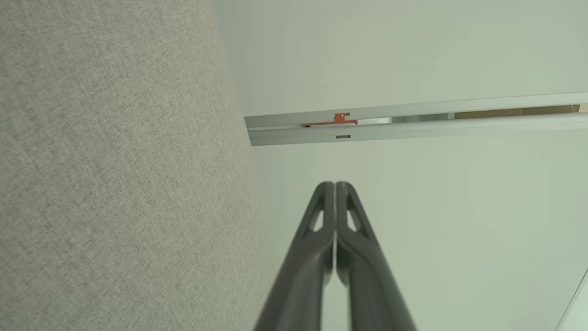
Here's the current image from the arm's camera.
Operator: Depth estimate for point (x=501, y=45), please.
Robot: Roughly 61.4 cm.
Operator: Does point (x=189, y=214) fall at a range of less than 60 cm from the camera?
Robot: Yes.
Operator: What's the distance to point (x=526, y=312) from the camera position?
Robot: Roughly 94.7 cm.
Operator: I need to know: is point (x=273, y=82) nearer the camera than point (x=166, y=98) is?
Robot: No.
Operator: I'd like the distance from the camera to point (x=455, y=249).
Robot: Roughly 87.7 cm.
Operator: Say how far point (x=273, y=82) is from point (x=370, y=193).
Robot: Roughly 37.5 cm.
